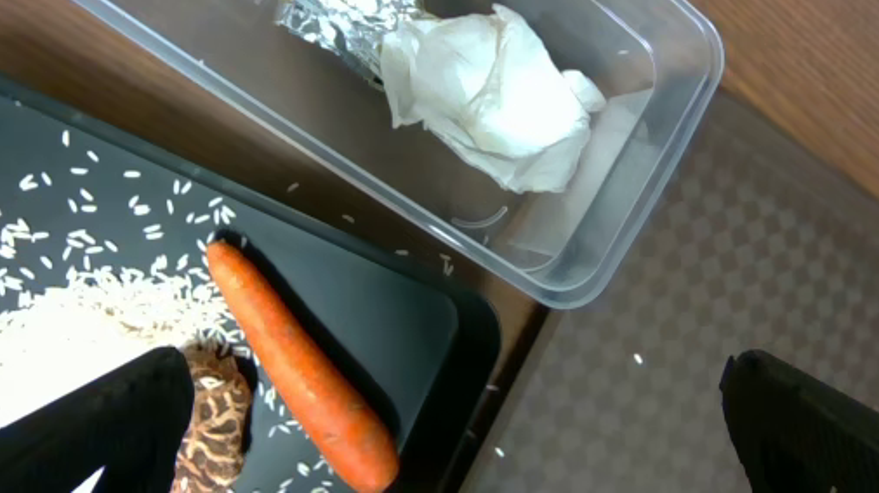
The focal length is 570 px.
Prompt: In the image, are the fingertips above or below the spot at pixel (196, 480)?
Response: In the image, the fingertips are above the spot at pixel (196, 480).

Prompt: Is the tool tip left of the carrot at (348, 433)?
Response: no

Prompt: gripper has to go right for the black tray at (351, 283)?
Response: no

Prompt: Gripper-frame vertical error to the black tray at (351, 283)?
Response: It's 0.10m down.

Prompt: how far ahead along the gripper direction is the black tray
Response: 0.16m more.

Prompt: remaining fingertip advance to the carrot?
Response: 0.11m.

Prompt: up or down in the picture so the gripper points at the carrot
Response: I'd say down.

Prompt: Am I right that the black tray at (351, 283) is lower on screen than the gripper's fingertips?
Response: No.

